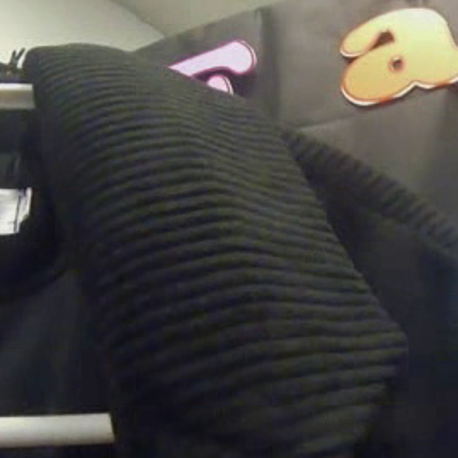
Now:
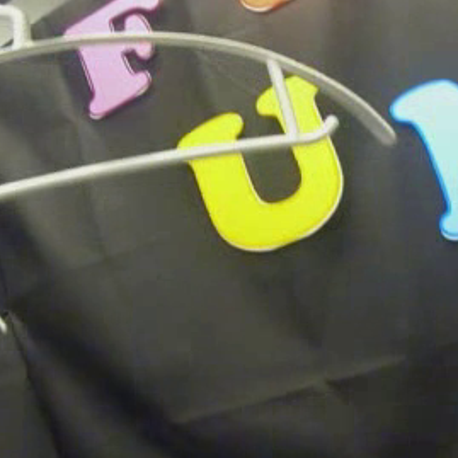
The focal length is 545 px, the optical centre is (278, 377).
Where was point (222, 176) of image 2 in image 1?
hidden
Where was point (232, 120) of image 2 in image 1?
hidden
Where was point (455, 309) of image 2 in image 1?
out of view
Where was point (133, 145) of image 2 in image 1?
hidden
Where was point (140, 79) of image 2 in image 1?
hidden
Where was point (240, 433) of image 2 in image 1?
out of view
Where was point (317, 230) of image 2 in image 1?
hidden
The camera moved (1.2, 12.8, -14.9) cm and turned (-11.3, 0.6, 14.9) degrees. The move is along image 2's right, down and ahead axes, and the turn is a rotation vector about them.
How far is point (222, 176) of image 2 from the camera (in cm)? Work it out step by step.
In image 1: hidden, so can't triangulate
Estimated depth ≈ 87.2 cm
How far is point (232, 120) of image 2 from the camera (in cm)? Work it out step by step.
In image 1: hidden, so can't triangulate
Estimated depth ≈ 85.4 cm
